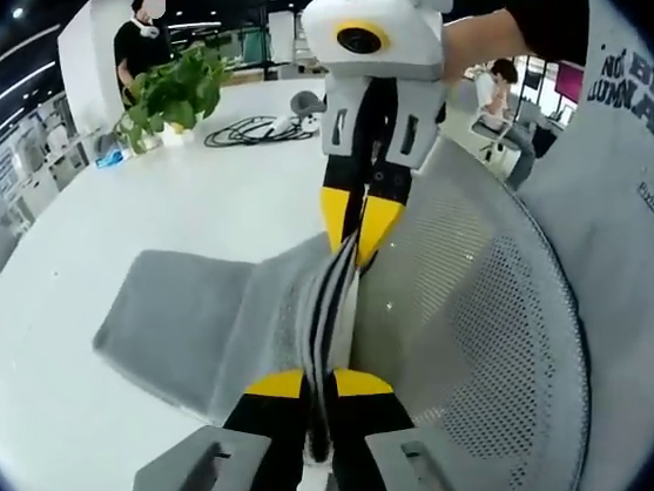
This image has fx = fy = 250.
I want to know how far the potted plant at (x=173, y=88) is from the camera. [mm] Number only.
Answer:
467
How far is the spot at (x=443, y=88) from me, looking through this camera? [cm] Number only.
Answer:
12.0
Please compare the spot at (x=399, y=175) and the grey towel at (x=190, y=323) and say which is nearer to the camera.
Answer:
spot at (x=399, y=175)
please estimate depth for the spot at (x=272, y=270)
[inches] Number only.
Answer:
11.2
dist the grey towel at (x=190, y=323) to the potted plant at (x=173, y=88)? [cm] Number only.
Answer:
60.8
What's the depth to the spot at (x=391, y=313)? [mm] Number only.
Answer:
248
